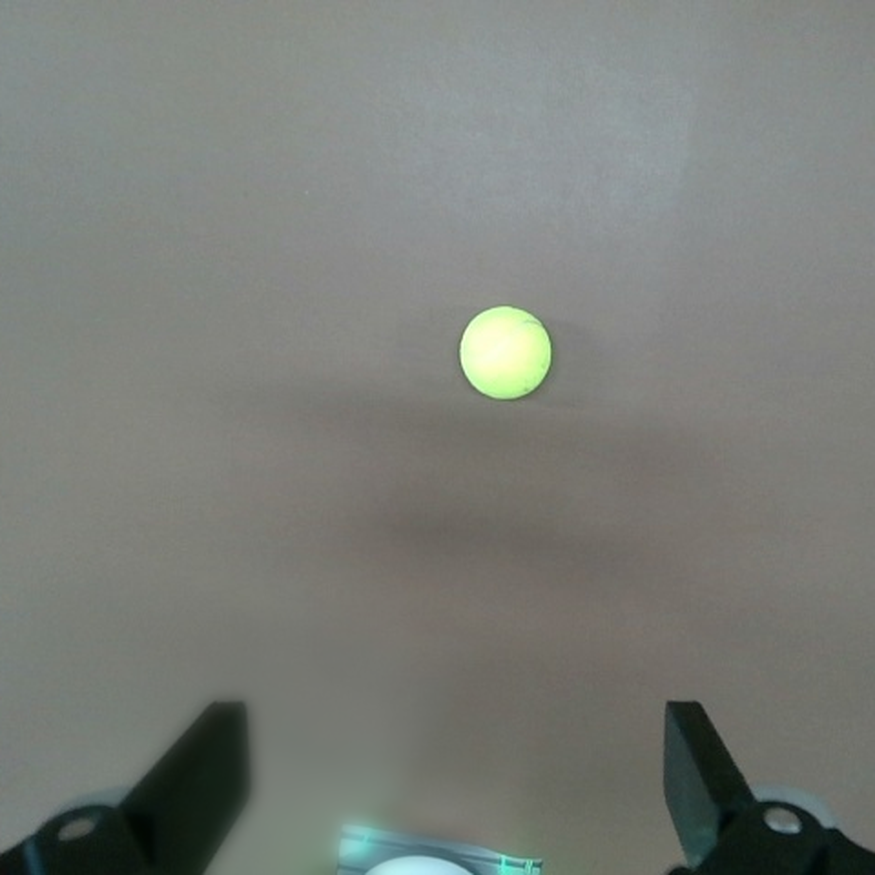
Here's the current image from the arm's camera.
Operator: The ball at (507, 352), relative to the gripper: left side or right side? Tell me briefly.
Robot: Going by the photo, right.
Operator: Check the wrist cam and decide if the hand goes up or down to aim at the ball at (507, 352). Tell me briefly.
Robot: Up, as the camera sees it.
